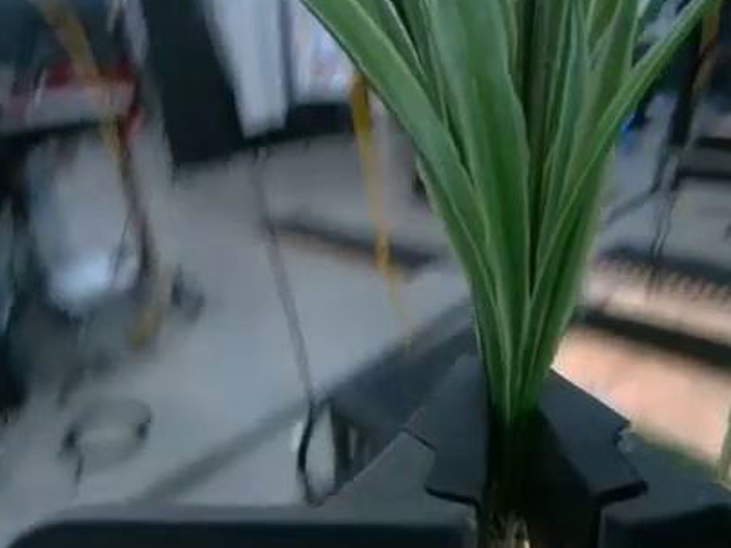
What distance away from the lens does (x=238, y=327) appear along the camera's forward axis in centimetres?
281.6

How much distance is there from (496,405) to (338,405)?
1.16 m

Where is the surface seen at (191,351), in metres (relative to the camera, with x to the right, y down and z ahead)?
(-0.738, 0.334, 2.644)

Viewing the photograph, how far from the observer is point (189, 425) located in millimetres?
2137

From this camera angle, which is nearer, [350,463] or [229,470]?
[350,463]

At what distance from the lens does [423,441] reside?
0.07 metres

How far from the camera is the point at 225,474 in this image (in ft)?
6.18

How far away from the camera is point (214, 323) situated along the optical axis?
287.4 centimetres

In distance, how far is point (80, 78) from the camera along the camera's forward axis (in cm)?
266.3

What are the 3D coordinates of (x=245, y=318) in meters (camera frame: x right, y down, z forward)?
(-0.557, 0.213, 2.893)

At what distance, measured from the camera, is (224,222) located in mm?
4345

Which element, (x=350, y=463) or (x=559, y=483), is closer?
(x=559, y=483)

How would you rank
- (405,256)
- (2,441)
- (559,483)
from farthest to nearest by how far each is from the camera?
(405,256) → (2,441) → (559,483)

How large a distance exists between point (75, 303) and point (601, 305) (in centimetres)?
251.8

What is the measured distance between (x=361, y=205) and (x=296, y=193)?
74.0cm

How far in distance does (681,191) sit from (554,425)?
55.73 inches

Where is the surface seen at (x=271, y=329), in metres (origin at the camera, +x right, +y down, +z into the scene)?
(-0.422, 0.255, 2.774)

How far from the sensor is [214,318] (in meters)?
2.92

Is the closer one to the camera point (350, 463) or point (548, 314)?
point (548, 314)

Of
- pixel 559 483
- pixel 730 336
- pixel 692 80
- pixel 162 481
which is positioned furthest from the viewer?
pixel 162 481

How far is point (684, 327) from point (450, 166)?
0.84 meters

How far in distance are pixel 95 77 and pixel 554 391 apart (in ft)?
9.76

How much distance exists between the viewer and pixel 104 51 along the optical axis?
2.68 m
